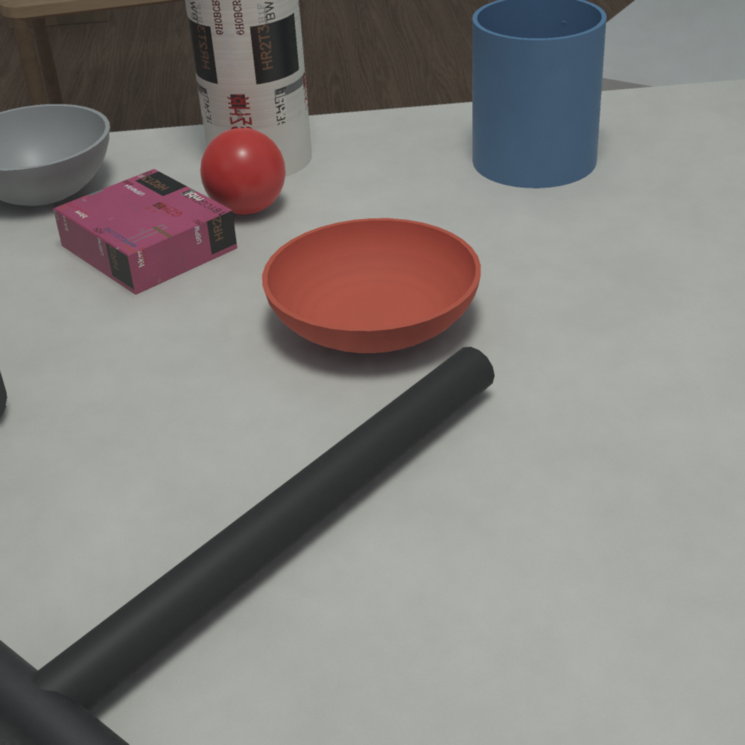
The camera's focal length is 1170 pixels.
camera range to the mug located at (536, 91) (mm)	758
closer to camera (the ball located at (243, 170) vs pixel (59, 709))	pixel (59, 709)
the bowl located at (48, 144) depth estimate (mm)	858
